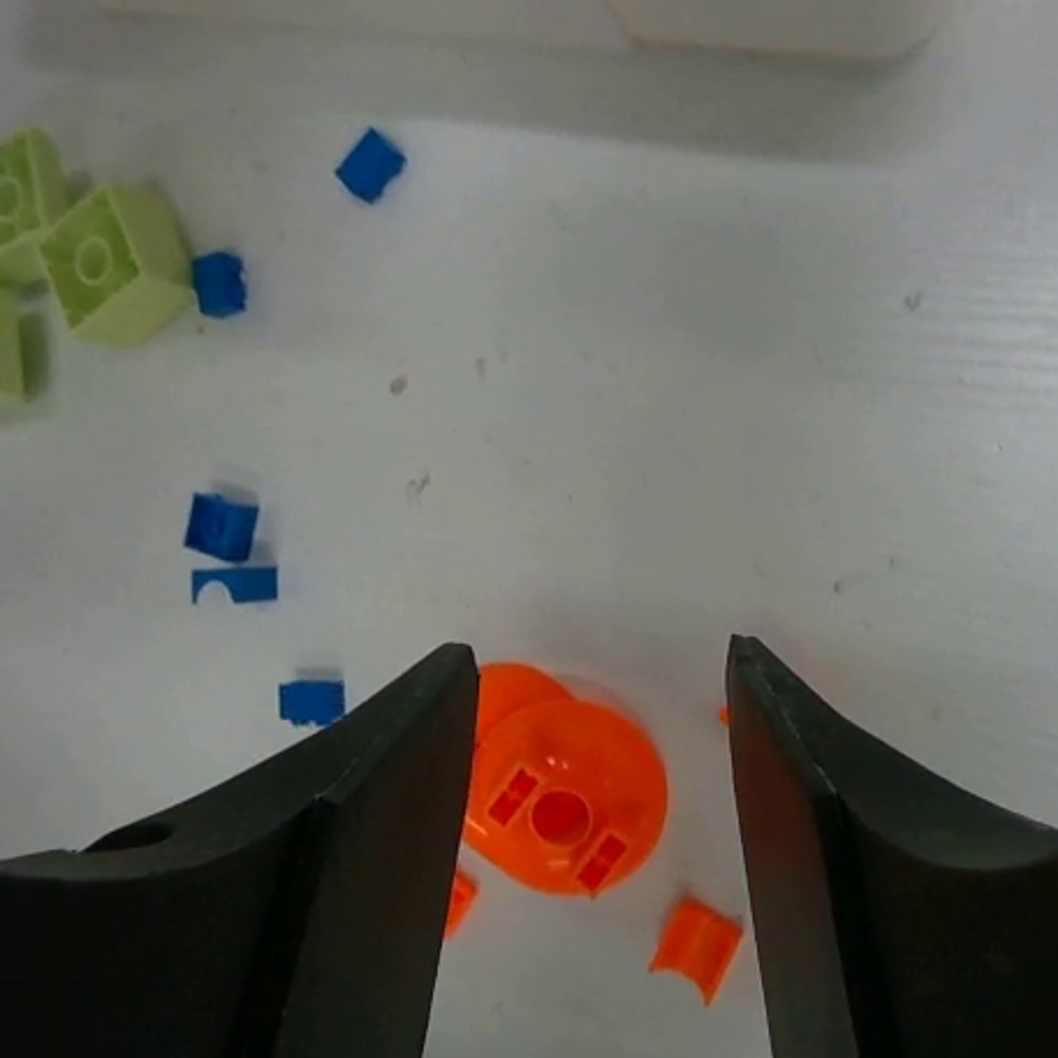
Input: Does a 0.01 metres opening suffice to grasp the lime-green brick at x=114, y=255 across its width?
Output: no
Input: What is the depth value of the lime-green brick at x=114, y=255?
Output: Maybe 0.245 metres.
